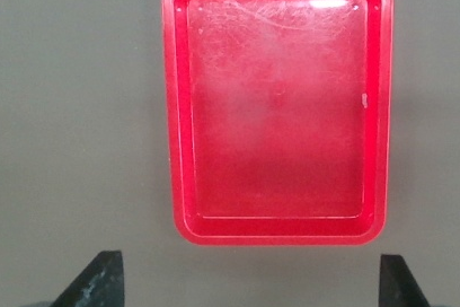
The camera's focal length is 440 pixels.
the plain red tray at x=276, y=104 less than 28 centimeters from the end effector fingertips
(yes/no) No
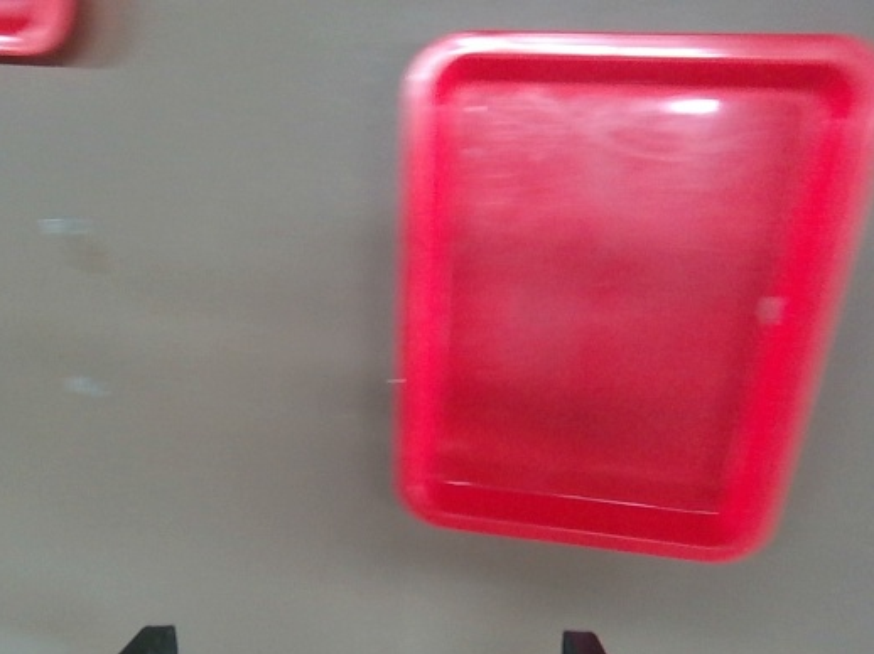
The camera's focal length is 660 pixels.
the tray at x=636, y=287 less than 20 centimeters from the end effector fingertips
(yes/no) No
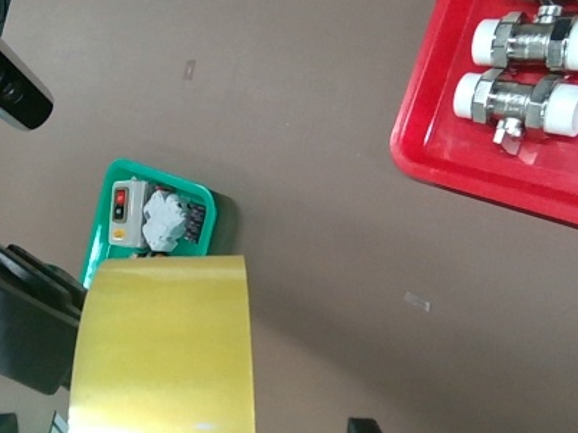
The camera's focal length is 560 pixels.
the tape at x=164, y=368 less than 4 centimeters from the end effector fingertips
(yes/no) Yes
